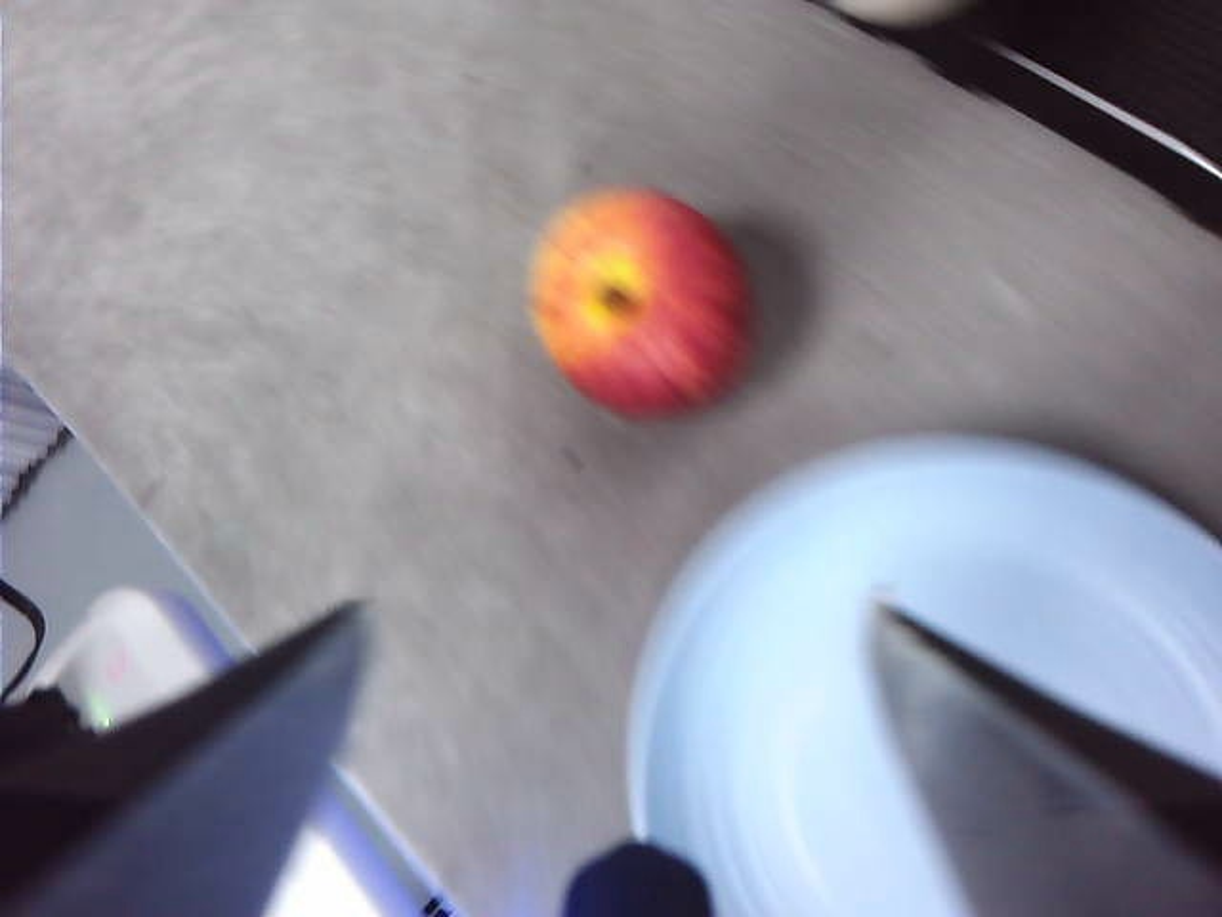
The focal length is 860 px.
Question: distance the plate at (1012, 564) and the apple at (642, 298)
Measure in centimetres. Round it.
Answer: 14

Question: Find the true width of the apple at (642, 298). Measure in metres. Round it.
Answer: 0.08

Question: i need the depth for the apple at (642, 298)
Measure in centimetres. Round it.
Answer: 28

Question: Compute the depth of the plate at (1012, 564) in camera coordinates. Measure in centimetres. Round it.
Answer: 27

